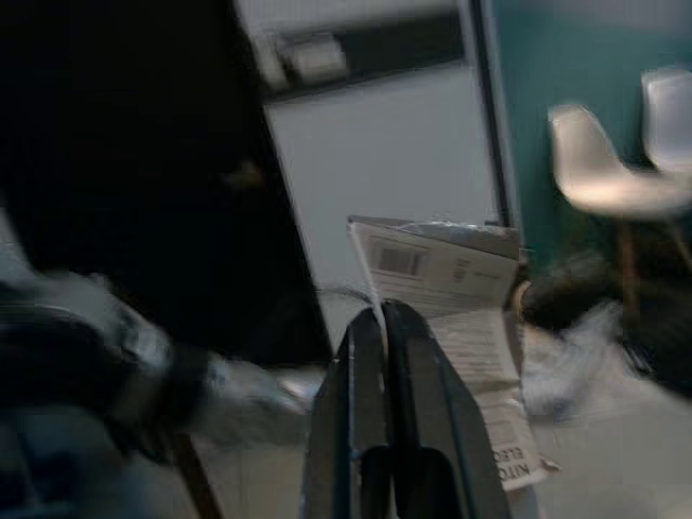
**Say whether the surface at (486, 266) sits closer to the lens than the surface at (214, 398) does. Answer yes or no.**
Yes.

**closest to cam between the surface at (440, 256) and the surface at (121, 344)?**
The surface at (440, 256).

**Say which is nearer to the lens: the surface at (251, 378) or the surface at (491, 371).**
The surface at (491, 371).

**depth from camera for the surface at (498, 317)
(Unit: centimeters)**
15 centimetres.

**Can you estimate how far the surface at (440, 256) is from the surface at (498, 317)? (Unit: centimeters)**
3 centimetres.

